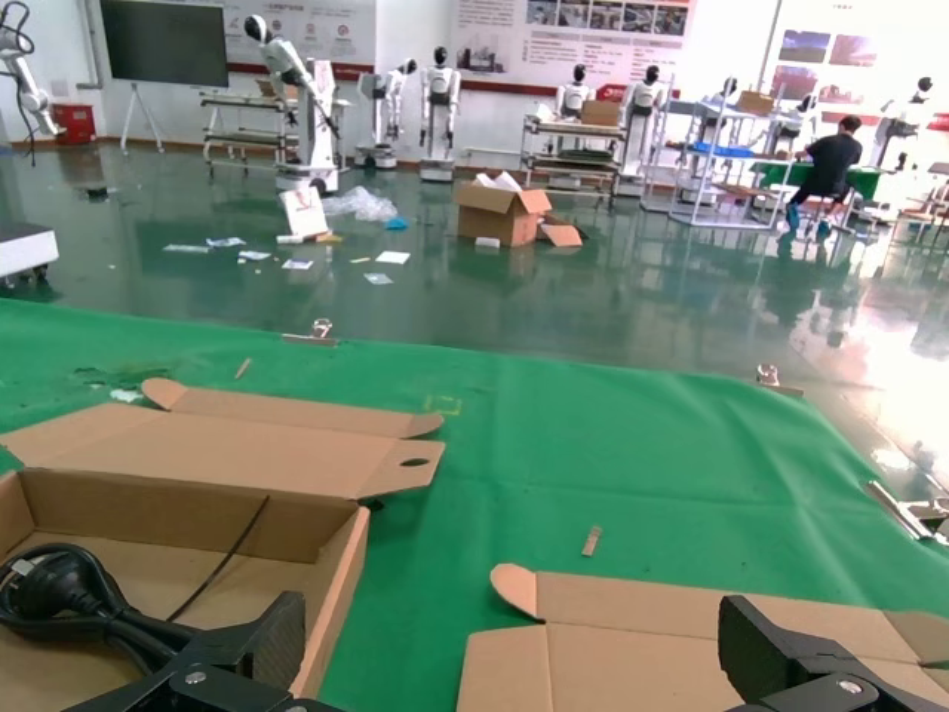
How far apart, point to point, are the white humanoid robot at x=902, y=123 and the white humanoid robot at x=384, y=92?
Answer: 468.7 cm
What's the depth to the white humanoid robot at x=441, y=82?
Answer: 565.5 cm
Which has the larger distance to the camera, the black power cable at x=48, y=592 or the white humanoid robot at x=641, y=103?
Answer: the white humanoid robot
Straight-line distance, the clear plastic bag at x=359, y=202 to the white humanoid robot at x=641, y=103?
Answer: 284.7 cm
